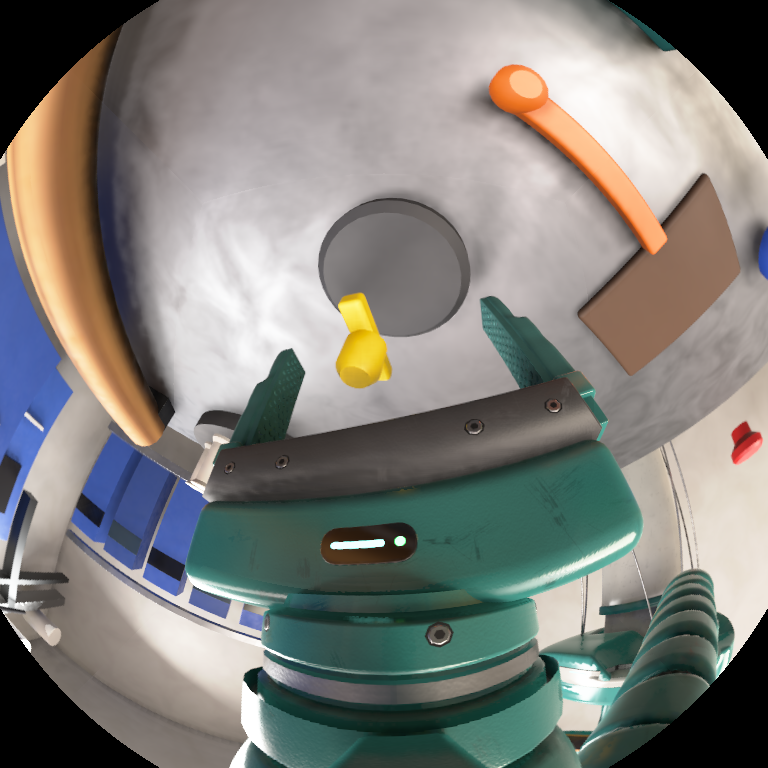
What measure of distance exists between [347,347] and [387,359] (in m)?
0.027

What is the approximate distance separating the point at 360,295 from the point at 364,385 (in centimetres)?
3.4

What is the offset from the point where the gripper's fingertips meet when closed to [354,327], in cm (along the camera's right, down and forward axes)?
(-1.3, 0.5, -4.6)

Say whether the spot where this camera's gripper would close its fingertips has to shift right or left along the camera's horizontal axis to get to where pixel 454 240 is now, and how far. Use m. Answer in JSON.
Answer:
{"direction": "right", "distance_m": 0.037}

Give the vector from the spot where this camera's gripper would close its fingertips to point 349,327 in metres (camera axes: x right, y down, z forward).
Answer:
(-0.015, 0.005, -0.045)

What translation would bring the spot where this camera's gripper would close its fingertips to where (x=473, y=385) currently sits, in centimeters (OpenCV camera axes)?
(7.7, 2.9, 7.7)

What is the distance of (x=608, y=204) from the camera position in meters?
0.091

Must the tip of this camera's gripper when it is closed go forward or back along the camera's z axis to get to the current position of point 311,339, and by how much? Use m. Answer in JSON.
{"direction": "forward", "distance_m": 0.071}

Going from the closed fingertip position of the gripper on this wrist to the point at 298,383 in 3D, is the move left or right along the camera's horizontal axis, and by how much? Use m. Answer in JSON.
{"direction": "left", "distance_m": 0.051}

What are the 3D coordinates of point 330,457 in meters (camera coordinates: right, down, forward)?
(-0.013, 0.018, 0.064)

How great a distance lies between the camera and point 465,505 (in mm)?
45

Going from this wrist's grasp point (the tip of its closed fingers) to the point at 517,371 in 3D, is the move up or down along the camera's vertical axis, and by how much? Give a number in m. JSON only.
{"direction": "down", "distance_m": 0.022}

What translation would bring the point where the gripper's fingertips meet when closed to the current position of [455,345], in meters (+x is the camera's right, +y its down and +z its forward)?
(0.053, -0.002, 0.048)

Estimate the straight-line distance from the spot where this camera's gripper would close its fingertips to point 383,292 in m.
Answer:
0.030

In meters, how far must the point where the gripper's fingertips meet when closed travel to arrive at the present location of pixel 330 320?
0.071

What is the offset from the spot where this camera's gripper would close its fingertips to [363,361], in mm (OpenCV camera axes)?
(-9, 19, -55)

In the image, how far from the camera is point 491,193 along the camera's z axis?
112 mm

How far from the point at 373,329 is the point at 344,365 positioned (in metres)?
0.021

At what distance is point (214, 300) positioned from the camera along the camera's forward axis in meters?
0.203

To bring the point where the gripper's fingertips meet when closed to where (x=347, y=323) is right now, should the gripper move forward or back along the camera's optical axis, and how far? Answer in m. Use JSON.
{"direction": "back", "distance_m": 0.047}
